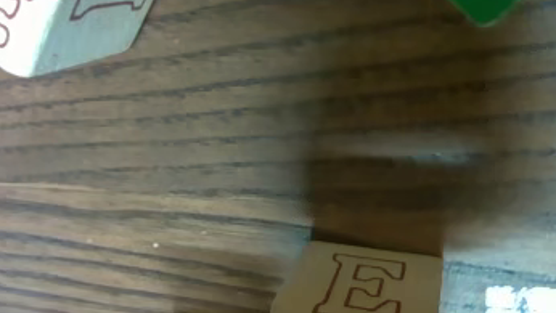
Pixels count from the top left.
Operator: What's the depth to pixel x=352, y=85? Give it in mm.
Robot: 102 mm
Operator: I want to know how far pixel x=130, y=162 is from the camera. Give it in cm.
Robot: 12.8 cm
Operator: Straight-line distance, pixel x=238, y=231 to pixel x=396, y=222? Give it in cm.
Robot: 3.7 cm
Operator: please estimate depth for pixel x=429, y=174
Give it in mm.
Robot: 103 mm
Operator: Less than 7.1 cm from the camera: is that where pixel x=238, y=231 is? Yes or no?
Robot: No
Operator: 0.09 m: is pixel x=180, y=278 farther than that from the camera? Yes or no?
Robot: Yes
